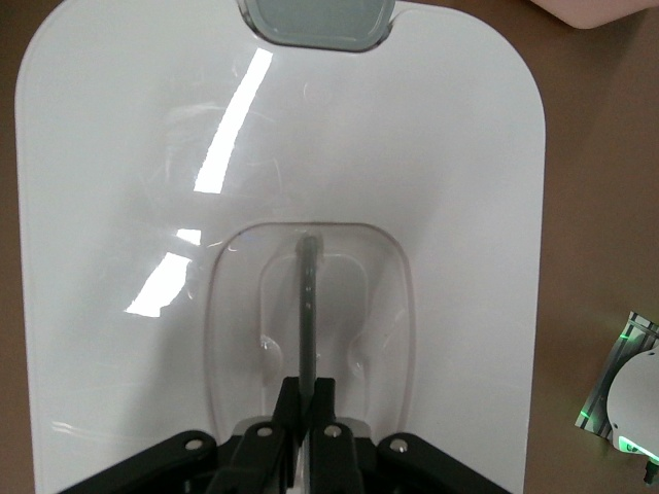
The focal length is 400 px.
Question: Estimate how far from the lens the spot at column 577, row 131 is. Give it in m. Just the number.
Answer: 0.513

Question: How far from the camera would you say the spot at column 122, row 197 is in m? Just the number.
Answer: 0.174

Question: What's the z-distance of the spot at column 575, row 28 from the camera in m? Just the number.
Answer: 0.495

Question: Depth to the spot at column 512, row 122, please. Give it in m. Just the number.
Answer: 0.189

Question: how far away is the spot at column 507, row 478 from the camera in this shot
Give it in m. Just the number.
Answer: 0.208

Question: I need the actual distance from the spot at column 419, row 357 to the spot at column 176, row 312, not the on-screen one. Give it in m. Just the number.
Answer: 0.121

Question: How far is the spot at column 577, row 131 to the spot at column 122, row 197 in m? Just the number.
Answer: 0.548

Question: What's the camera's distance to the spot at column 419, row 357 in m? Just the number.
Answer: 0.203

